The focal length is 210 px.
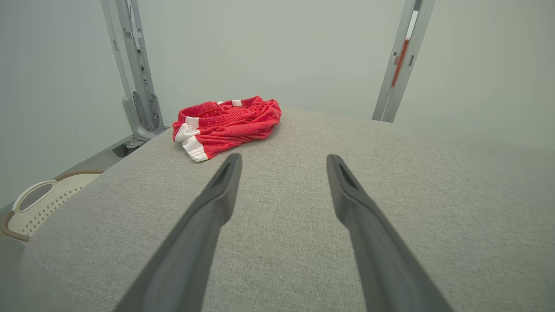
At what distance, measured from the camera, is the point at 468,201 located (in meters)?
0.271

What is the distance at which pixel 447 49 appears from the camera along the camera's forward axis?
65.5 cm

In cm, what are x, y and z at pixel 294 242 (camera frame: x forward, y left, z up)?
(22.2, -1.8, -10.0)

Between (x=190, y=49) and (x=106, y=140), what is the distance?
1.690 feet

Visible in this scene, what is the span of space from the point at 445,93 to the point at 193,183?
85.2cm

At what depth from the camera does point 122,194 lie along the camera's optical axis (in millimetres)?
267

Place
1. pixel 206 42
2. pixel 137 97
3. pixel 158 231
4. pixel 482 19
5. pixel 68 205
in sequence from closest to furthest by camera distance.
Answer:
pixel 158 231 → pixel 68 205 → pixel 482 19 → pixel 206 42 → pixel 137 97

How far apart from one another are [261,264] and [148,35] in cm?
103.4

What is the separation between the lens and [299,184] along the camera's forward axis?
0.942ft

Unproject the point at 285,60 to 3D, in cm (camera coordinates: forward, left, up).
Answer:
(80.0, -3.2, 33.2)

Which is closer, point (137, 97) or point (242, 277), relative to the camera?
point (242, 277)

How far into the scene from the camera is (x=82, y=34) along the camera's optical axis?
0.679m

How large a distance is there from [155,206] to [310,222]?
0.185 m

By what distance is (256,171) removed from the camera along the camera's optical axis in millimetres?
306

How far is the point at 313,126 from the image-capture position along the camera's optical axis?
0.444m

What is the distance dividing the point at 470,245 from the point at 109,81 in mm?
1125

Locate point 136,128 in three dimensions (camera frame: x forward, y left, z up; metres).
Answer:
(0.964, 0.651, 0.094)

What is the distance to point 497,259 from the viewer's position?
207mm

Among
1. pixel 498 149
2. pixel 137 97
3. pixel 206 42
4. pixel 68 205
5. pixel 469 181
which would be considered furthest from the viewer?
pixel 137 97

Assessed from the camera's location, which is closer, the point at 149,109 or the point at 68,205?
the point at 68,205

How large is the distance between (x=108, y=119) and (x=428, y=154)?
1078mm

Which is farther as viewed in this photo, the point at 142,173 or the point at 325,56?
the point at 325,56

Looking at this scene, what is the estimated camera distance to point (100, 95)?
791 millimetres
